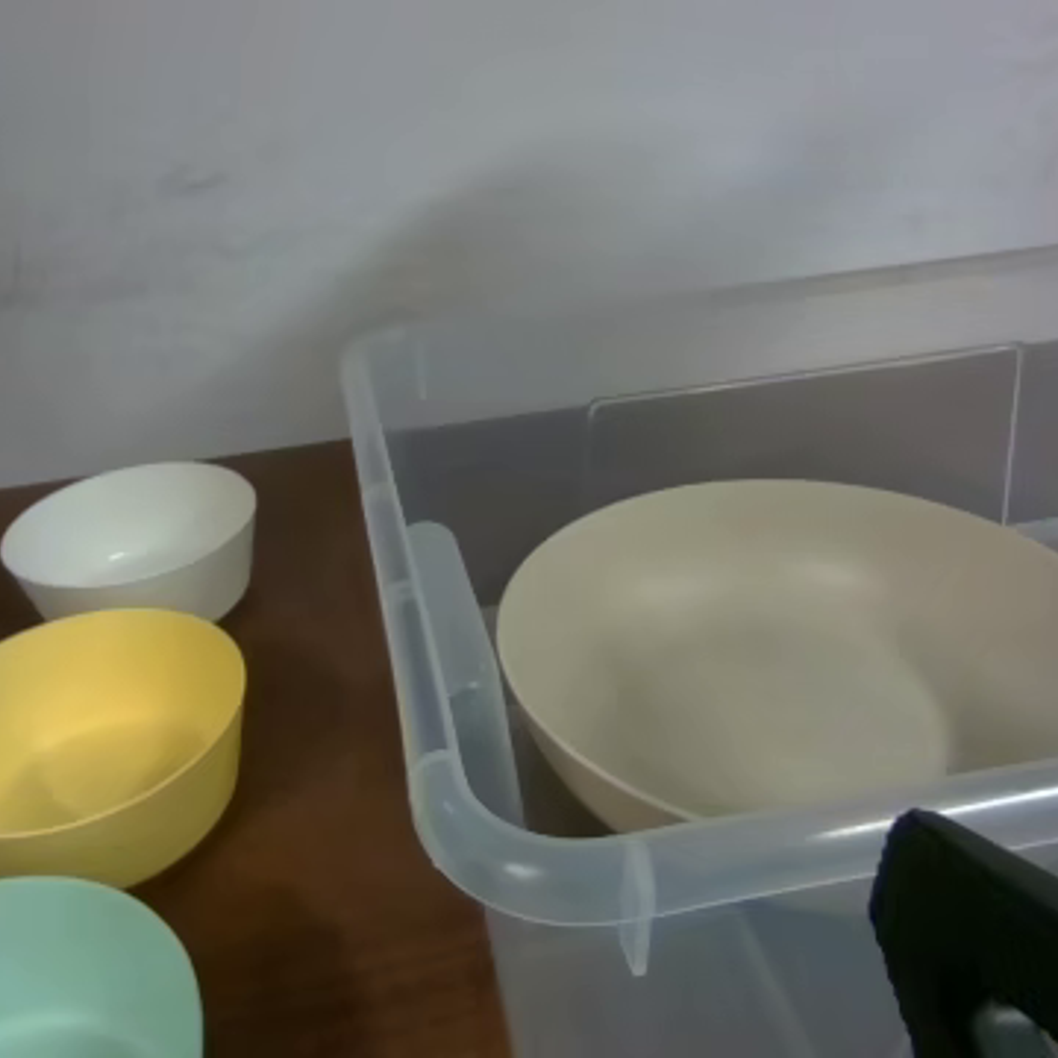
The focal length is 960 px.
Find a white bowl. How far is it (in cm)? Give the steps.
Location: (130, 539)
Edge pixels: (1, 540), (251, 540)
Apparent size = 251 − 1 = 250 px
True size ≈ 12.1 cm
Depth = focal length × true size / apparent size = 960 × 12.1 / 250 = 46.5 cm
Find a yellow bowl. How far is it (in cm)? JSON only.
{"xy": [66, 747], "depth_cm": 37.3}
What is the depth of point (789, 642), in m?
0.359
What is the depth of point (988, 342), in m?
0.402
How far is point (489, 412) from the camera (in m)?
0.386
